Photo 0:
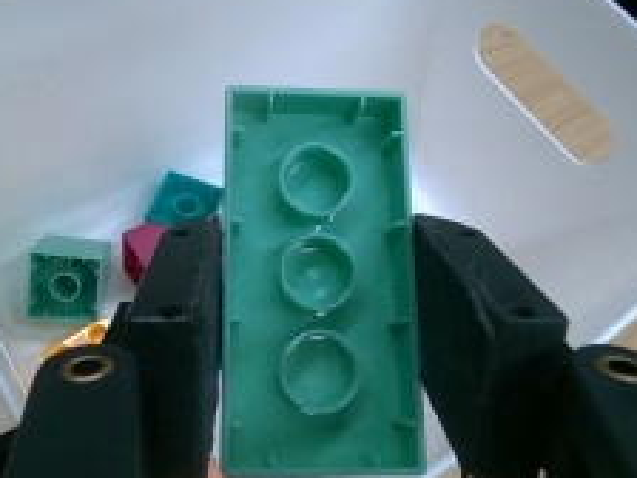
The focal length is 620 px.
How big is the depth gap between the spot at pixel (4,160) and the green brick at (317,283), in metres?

0.12 m.

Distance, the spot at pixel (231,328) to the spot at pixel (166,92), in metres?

0.19 m.

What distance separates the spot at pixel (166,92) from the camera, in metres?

0.26 m.

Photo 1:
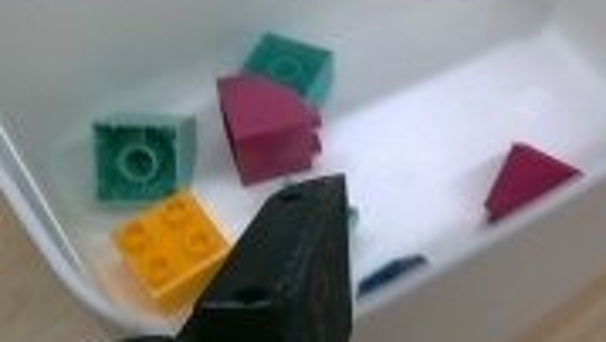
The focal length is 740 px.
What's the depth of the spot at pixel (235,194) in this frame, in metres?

0.30 m.

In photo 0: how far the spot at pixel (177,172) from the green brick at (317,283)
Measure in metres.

0.21 m.

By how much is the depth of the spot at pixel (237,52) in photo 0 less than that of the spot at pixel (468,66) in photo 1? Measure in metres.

0.07 m.

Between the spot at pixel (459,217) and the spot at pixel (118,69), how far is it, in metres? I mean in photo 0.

0.21 m.

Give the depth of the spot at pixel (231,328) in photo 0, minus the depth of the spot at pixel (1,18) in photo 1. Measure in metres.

-0.16 m.

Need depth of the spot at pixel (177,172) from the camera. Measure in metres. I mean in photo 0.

0.30 m.

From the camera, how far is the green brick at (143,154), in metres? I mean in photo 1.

0.30 m.

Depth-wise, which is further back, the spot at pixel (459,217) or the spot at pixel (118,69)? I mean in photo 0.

The spot at pixel (459,217).

